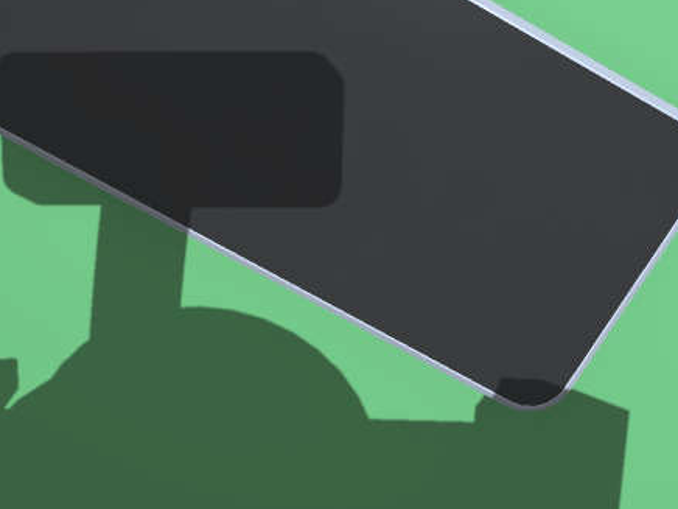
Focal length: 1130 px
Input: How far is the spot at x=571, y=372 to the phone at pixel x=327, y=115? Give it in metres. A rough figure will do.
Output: 0.07
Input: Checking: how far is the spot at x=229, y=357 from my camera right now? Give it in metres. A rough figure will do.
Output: 0.25
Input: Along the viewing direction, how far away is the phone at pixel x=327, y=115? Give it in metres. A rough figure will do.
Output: 0.22
